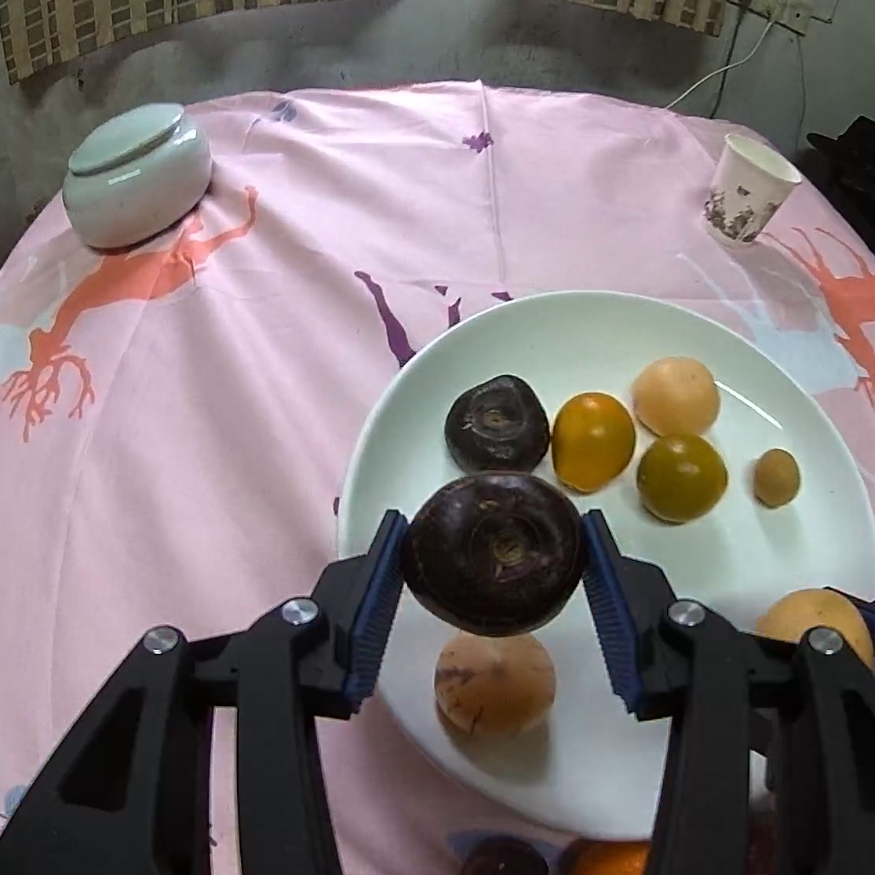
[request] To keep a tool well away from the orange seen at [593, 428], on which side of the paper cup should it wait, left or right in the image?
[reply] right
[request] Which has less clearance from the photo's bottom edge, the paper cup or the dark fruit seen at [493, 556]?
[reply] the dark fruit
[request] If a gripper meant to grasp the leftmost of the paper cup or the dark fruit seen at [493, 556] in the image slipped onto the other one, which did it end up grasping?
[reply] the paper cup
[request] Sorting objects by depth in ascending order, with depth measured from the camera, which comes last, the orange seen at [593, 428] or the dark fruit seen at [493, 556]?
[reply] the orange
